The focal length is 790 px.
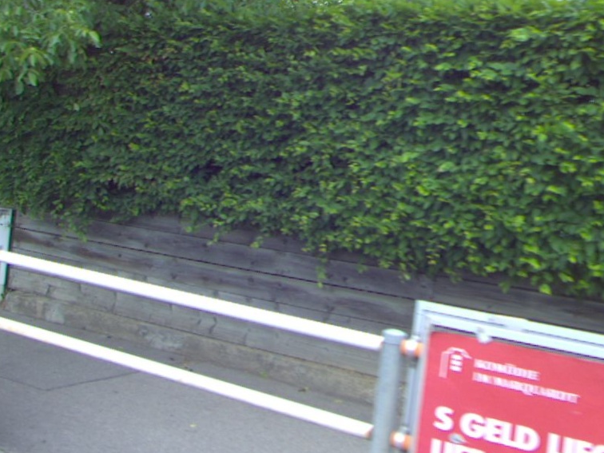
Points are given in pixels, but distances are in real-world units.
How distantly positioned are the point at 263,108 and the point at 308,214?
79 cm

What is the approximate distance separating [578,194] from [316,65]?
192 centimetres

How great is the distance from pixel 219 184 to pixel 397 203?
56.1 inches

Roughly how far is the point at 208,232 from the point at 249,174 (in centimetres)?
75

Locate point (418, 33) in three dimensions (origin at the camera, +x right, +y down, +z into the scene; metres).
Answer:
(0.74, -1.19, 5.03)

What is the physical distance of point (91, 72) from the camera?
6482mm

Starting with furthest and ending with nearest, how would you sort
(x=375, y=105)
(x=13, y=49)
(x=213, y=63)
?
(x=213, y=63), (x=375, y=105), (x=13, y=49)

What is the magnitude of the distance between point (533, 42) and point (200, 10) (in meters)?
2.58

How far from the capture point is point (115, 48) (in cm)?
621

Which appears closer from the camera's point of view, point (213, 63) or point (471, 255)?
point (471, 255)

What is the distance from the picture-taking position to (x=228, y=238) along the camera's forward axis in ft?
20.0

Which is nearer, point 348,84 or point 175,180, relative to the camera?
point 348,84

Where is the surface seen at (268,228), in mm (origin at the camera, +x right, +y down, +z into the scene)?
(-245, 9, 5669)

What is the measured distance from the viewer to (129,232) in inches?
260

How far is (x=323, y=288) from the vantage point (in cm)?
541

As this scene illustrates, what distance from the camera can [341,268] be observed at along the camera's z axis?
18.5 ft

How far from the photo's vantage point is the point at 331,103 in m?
5.33

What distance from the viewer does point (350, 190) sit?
17.4 ft

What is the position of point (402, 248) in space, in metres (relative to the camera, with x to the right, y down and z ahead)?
(0.65, 0.14, 5.13)

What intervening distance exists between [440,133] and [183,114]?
2022 mm

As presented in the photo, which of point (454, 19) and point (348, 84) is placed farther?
point (348, 84)

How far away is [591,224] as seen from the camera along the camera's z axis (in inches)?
179

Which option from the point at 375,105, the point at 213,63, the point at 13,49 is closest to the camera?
the point at 13,49
